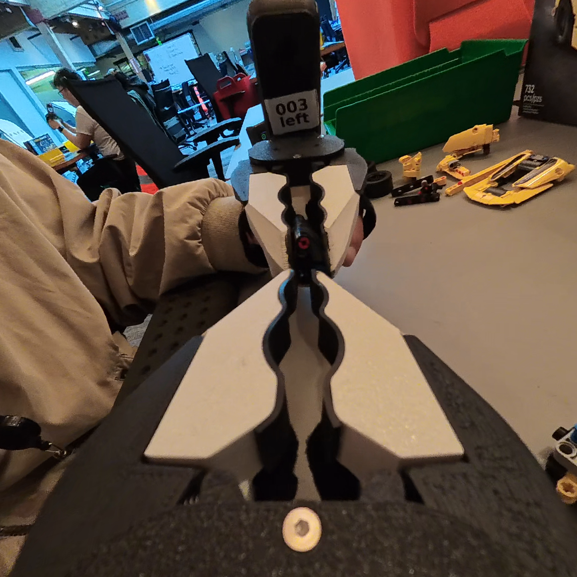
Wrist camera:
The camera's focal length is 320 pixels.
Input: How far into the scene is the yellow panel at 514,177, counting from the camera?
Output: 37.5 cm
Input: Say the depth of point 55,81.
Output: 343.5 cm
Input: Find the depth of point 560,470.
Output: 13.5 cm
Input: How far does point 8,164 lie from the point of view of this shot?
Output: 34.6 cm
